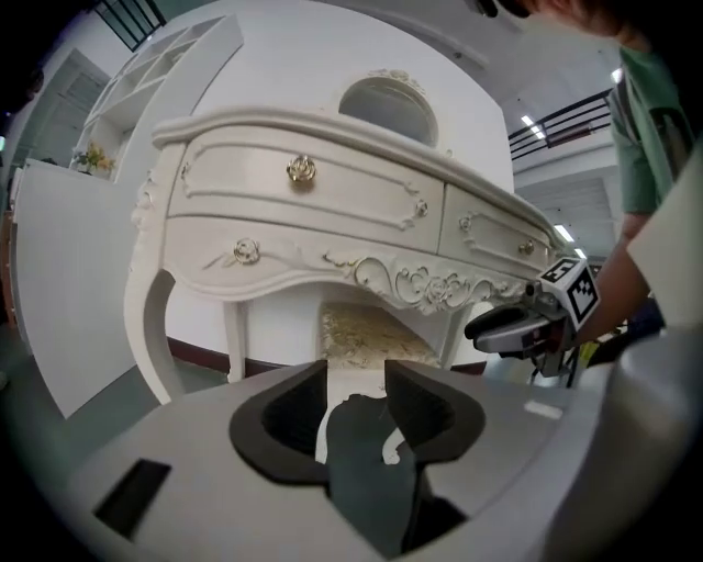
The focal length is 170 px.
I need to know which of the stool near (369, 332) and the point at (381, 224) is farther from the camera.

Between the stool near (369, 332) and the point at (381, 224), the one lying at greater depth is the stool near (369, 332).

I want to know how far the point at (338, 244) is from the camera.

The photo places the point at (338, 244) at a depth of 19.4 centimeters.

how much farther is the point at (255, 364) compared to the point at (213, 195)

The front-to-back separation from the point at (213, 195) back to the point at (255, 364) is 46.4 centimeters.

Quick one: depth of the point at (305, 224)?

Seen from the camera, the point at (305, 224) lies at a depth of 18.1 centimeters.

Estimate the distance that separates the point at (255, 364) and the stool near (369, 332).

The estimated distance from the stool near (369, 332) to the point at (255, 364) is 57.1 centimeters.

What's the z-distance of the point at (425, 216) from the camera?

The depth of the point at (425, 216) is 22.0 centimeters.

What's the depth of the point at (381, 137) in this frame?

The point at (381, 137) appears at a camera distance of 18.4 centimeters.

